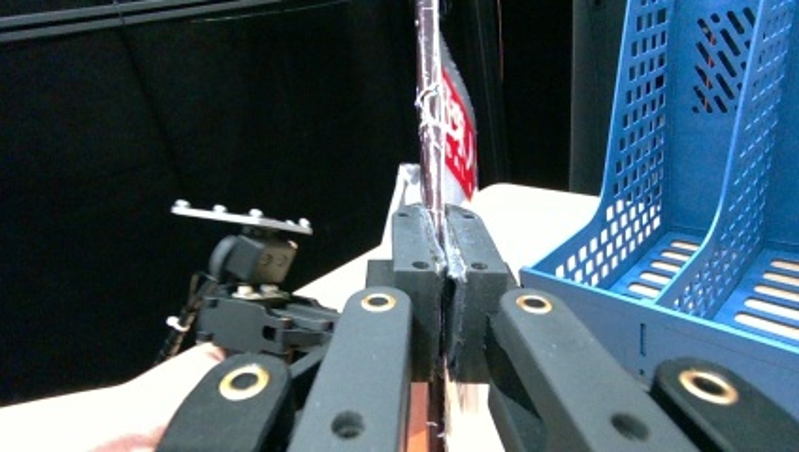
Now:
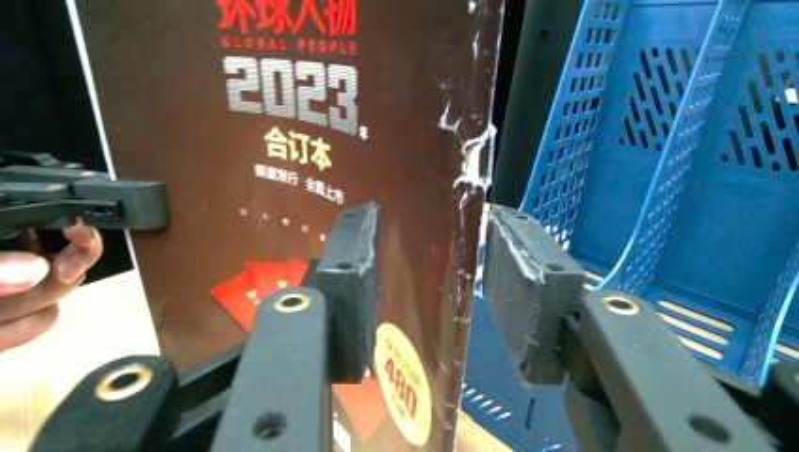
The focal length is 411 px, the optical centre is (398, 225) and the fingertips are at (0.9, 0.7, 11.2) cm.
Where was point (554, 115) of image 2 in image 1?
[618, 105]
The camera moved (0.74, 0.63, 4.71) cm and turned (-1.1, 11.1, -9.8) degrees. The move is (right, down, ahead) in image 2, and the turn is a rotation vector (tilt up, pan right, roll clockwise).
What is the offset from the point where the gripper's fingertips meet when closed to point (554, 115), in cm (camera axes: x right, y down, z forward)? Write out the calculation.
Same point in image 1: (618, 105)
Lens distortion: small
Without the rotation = (618, 105) rotated by (1.1, -11.1, 9.8) degrees = (541, 136)
Shift in y = 136 - 115 = 21 px
Pixels from centre = 136 - 225 = -89 px
Depth = (focal length * move down - pixels from centre * move ahead) / shift = (411 * 0.63 - (-89) * 4.71) / 21 = (258.93 - (-419.19)) / 21 = 678.12 / 21 = 32.3 cm
Right of the camera ~ 12.4 cm
Down from the camera ~ -8.7 cm
Offset = (right, down, depth) - fingertips = (12.4, -8.7, 32.3) - (0.9, 0.7, 11.2) = (11.5, -9.4, 21.1) cm
If I closed now, would that point be between the fingertips? no
